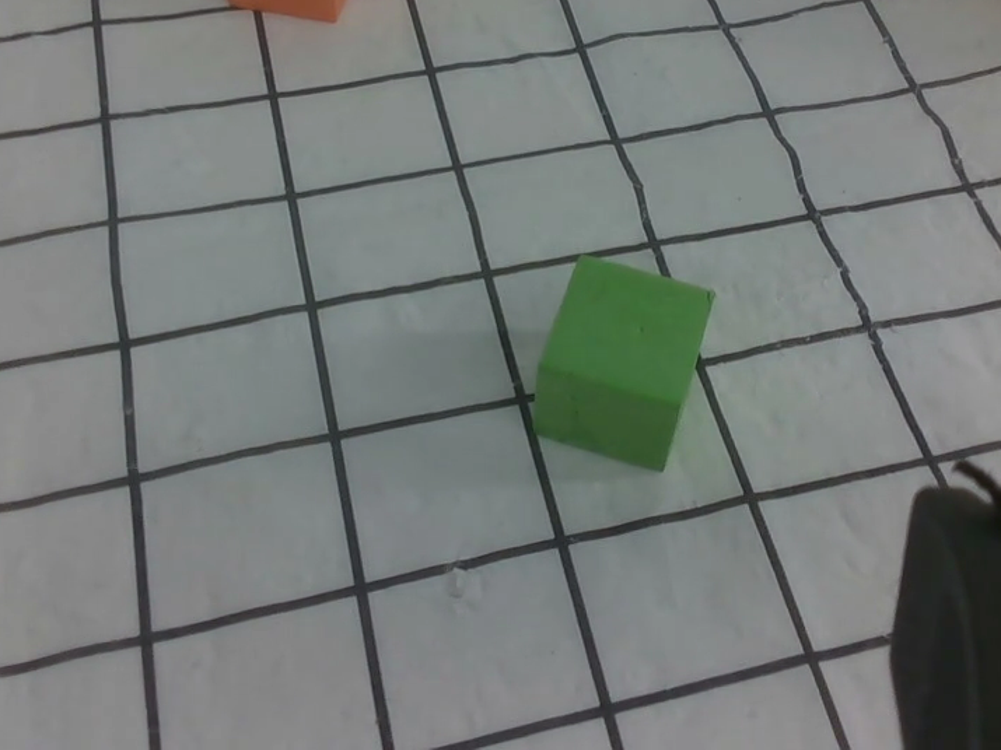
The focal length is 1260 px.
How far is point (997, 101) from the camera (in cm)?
38.5
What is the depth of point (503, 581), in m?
0.291
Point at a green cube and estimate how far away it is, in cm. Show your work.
Location: (620, 353)
Edges: (593, 451), (645, 274)
Apparent size = sqrt((645 - 593)**2 + (451 - 274)**2) = 184 px
Physical size ~ 4.5 cm
Distance = focal length * physical size / apparent size = 1260 * 4.5 / 184 = 30.8 cm
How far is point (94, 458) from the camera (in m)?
0.306
